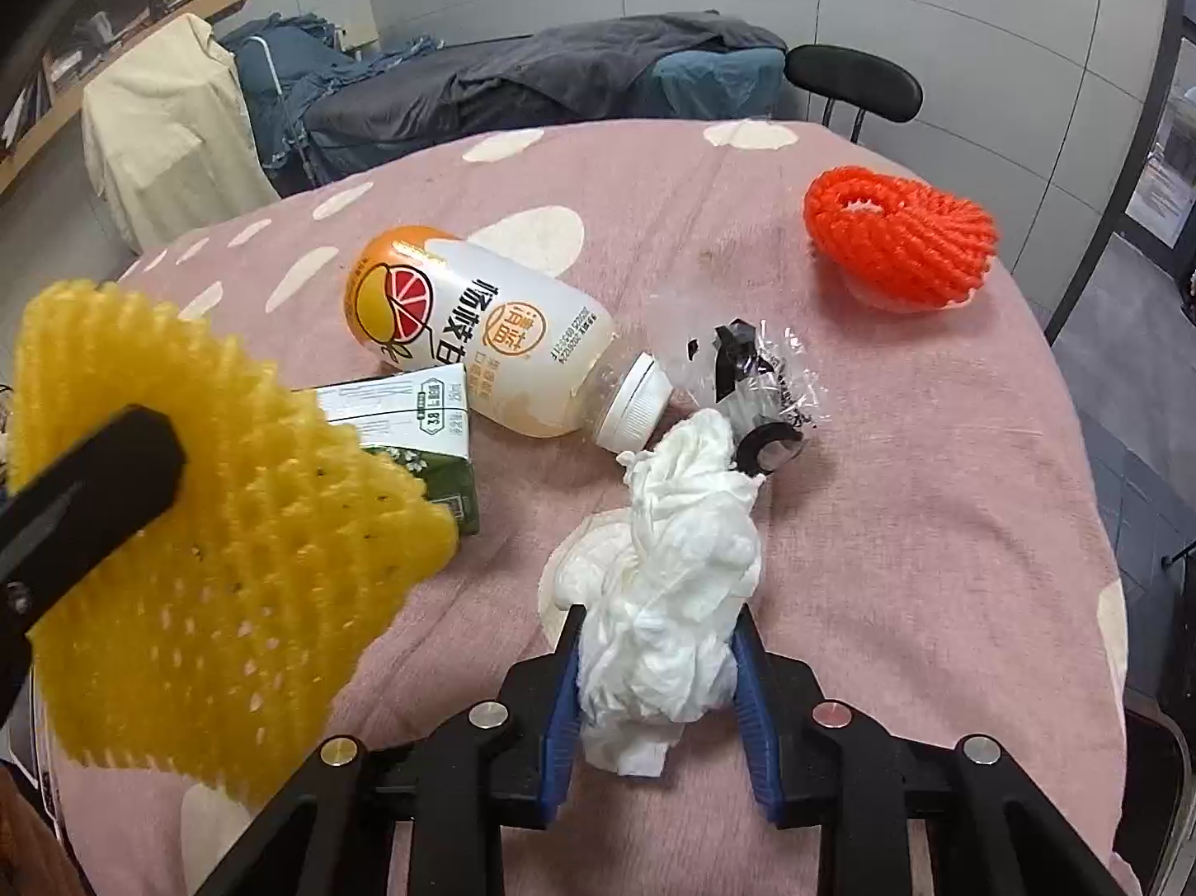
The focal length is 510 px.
Q1. Hey, how wide's the white crumpled tissue?
A1. A grasp on the white crumpled tissue requires a jaw opening of about 29 millimeters.

Q2. Of the tabletop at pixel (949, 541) and the white crumpled tissue, which sits deeper in the scene?
A2. Comparing the white crumpled tissue and the tabletop, the more distant object is the tabletop.

